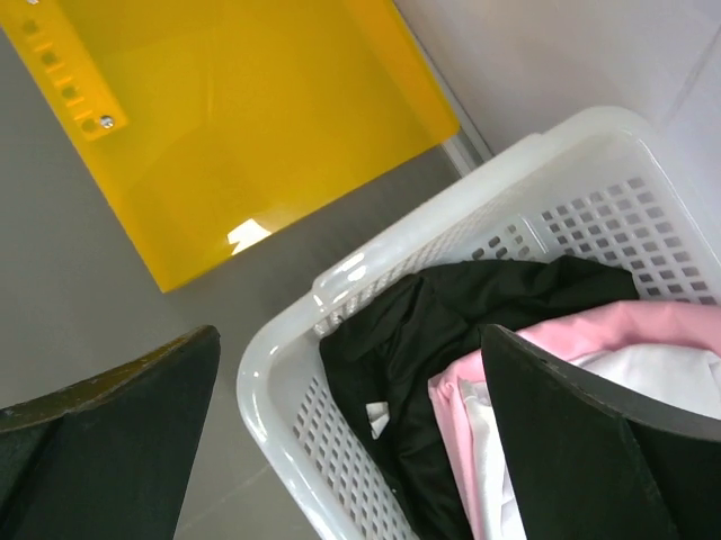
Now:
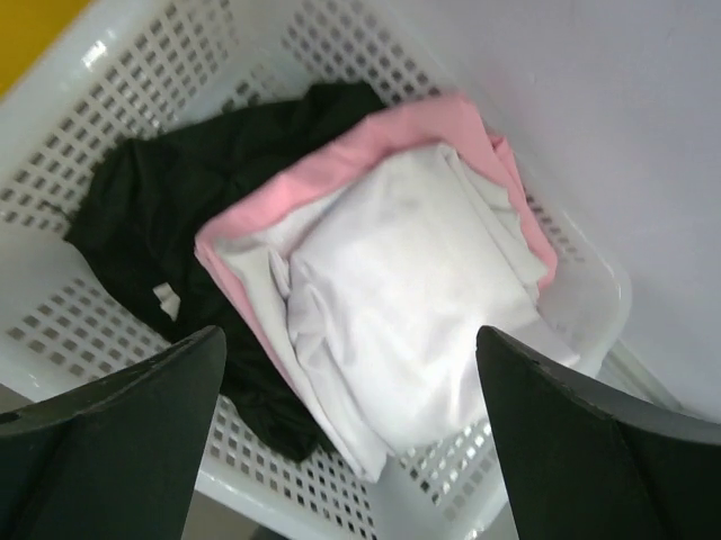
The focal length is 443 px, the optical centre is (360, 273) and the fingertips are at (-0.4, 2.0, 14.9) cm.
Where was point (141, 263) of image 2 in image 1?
[367, 378]
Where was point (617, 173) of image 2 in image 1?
out of view
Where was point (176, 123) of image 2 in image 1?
[436, 261]
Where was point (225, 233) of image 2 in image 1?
[469, 378]
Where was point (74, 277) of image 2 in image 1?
[313, 377]
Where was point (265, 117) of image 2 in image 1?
[512, 274]
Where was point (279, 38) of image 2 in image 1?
[543, 210]
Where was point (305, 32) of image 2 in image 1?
[578, 214]
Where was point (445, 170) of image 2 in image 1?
[704, 377]
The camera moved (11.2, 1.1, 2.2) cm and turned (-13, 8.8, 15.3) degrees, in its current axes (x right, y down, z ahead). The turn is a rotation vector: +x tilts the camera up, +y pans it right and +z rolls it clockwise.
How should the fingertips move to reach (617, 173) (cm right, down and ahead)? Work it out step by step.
In image 1: out of view, so can't triangulate
Estimated depth ≈ 24.4 cm
Right of the camera ≈ 14.4 cm
Down from the camera ≈ -5.6 cm
Offset = (right, down, depth) - fingertips = (14.4, -5.6, 24.4) - (-0.4, 2.0, 14.9) = (14.8, -7.6, 9.5) cm
Is that point where the fingertips would close? no
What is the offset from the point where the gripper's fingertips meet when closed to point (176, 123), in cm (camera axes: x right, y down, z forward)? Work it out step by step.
In image 1: (436, 261)
Lens distortion: small
Without the rotation = (436, 261) rotated by (13, -8.8, -15.3) degrees = (350, 149)
Shift in x = 350 - 176 = 174 px
Pixels from centre = 350 - 360 = -10 px
Depth = (focal length * move right - pixels from centre * move ahead) / shift = (443 * 11.2 - (-10) * 2.2) / 174 = (4961.6 - (-22)) / 174 = 4983.6 / 174 = 28.6 cm
Right of the camera ≈ -12.0 cm
Down from the camera ≈ -9.8 cm
Offset = (right, down, depth) - fingertips = (-12.0, -9.8, 28.6) - (-0.4, 2.0, 14.9) = (-11.6, -11.8, 13.7) cm
Is that point where the fingertips would close? no
